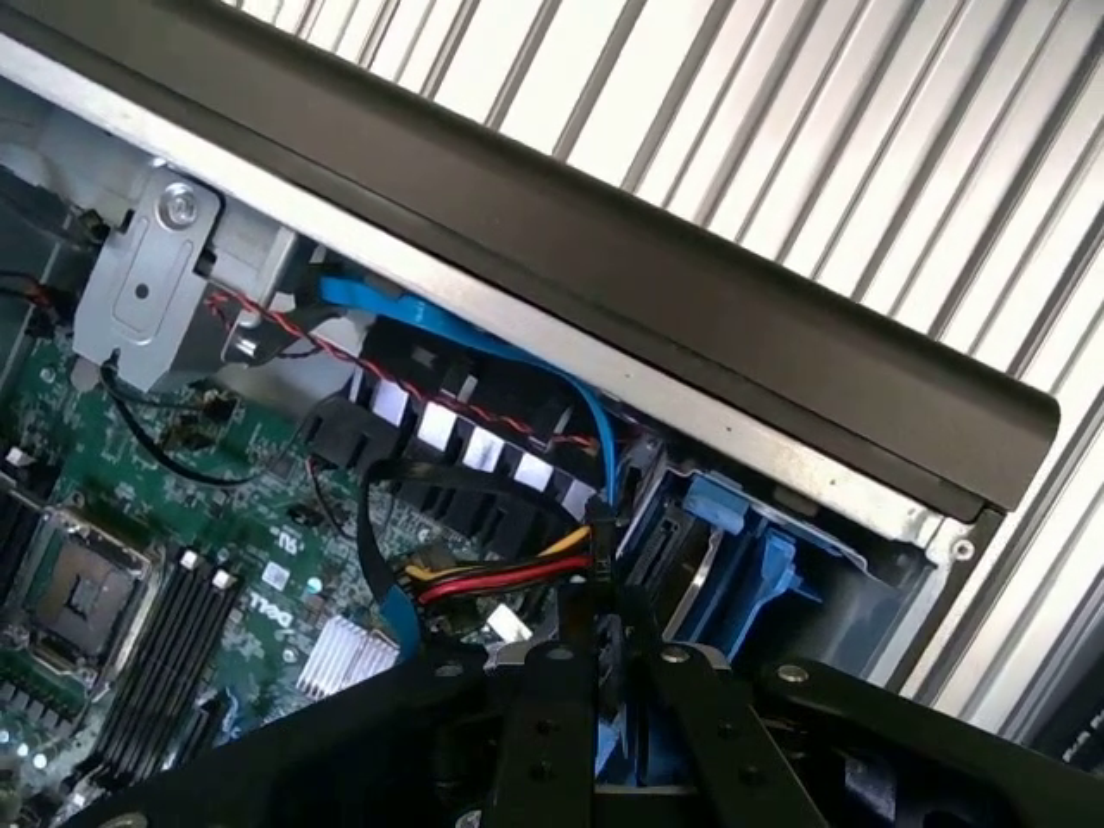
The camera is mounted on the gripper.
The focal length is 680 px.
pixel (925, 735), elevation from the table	25 centimetres
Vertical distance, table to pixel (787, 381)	17 centimetres
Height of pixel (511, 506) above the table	10 centimetres
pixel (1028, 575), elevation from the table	0 centimetres
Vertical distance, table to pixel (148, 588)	2 centimetres
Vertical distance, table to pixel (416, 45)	0 centimetres
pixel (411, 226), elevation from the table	17 centimetres
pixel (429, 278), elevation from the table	17 centimetres
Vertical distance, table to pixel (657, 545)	15 centimetres
